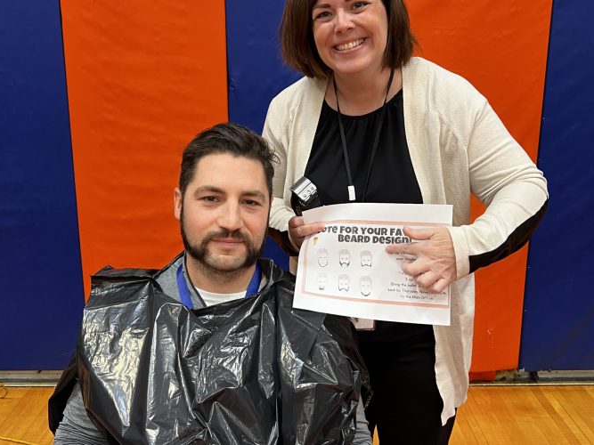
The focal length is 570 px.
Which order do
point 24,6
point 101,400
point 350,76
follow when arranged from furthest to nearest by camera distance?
point 24,6 → point 350,76 → point 101,400

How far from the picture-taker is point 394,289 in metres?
1.28

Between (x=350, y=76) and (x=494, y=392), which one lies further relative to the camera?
(x=494, y=392)

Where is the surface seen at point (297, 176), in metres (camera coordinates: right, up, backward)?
(0.00, 0.12, -1.45)

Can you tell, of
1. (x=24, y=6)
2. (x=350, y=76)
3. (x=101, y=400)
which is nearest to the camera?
(x=101, y=400)

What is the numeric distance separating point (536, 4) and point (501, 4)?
14 cm

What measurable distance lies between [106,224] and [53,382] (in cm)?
88

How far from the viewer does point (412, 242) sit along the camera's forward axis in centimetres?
126

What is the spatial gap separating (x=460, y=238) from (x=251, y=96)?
147cm

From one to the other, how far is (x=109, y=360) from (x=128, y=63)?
156cm

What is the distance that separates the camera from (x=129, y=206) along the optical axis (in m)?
2.55

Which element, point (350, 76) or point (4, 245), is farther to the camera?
point (4, 245)

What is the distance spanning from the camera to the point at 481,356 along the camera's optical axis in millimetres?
2718

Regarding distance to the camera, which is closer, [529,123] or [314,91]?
[314,91]

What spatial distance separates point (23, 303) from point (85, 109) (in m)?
0.99

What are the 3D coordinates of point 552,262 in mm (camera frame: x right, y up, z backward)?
(1169, -181, -2598)

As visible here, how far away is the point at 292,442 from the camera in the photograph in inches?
45.2

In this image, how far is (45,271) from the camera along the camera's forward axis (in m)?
2.66

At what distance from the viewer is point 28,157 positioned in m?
2.53

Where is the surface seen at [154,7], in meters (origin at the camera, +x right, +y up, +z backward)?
(-0.58, 0.88, -2.31)

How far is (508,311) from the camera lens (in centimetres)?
265

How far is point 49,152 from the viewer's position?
8.26ft

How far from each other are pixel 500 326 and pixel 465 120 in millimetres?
1655
